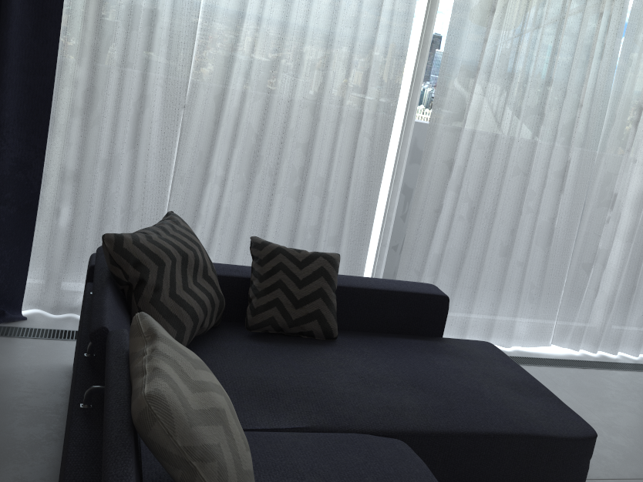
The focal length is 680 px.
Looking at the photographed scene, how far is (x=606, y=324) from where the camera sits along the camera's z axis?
4329mm

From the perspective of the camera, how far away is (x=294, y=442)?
2.14m

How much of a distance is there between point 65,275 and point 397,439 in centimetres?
187

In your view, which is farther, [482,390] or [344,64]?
[344,64]

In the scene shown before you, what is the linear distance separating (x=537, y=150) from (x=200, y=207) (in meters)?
1.96

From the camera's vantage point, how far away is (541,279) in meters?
4.09

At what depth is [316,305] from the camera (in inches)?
113

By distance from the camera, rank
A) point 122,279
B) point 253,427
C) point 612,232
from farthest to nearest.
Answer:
point 612,232 > point 122,279 > point 253,427

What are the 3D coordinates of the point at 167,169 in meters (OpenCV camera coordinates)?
(-0.76, -0.36, 3.35)

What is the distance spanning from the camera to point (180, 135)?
3.31 metres

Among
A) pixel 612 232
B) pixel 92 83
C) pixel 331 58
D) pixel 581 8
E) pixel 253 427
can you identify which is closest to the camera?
pixel 253 427

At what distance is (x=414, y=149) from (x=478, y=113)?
42cm

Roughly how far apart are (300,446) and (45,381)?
1.25 metres

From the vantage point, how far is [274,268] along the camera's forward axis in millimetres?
2878

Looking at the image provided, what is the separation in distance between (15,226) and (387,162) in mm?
1930

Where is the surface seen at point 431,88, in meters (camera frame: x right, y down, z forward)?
(0.63, -0.87, 3.81)

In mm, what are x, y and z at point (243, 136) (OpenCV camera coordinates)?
(-401, -534, 3454)

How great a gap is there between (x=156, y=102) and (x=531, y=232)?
2.24m

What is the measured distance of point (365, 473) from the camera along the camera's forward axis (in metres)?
2.04

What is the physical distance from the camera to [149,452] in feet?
6.41

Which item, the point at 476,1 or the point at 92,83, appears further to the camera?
the point at 476,1

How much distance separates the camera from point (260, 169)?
3.50 meters
